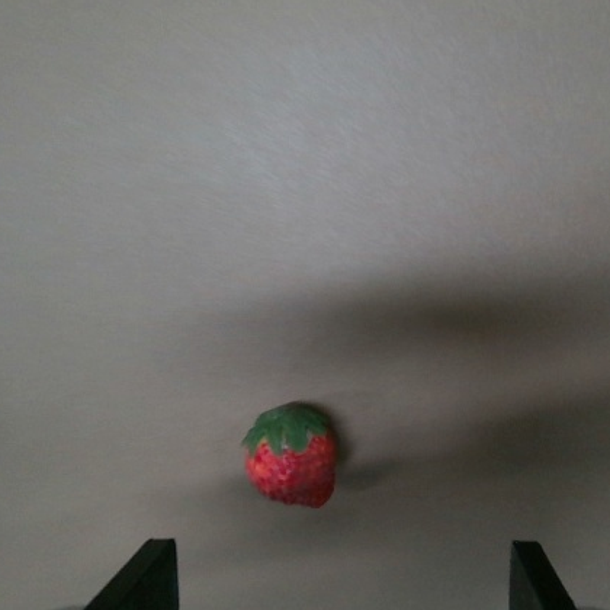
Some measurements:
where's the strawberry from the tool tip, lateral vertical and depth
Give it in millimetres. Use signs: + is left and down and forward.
(20, -24, 30)
